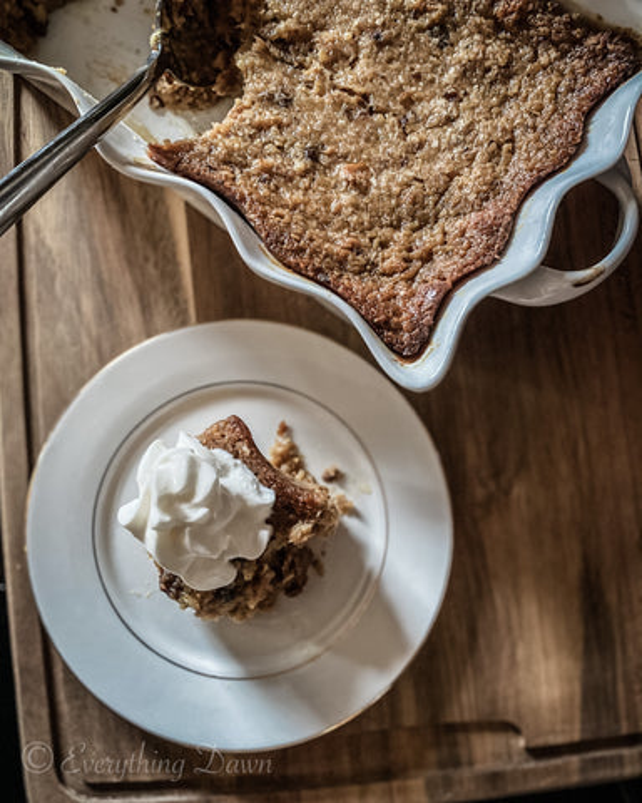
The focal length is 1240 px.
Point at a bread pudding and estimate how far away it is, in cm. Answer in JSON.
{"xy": [231, 521], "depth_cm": 45.9}
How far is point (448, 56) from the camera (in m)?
0.46
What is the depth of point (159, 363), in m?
0.50
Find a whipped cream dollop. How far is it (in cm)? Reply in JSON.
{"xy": [198, 511], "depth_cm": 45.0}
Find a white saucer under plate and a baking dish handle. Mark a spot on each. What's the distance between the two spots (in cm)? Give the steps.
White saucer under plate: at (285, 639), depth ≈ 49.2 cm
Baking dish handle: at (591, 276), depth ≈ 43.2 cm
Gap in the image plane ≈ 17.6 cm
Depth gap = 49.2 − 43.2 = 6.0 cm
Straight-line distance = √(gap in the image plane² + depth gap²) = √(17.6² + 6.0²) = 18.6 cm
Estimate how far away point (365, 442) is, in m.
0.50
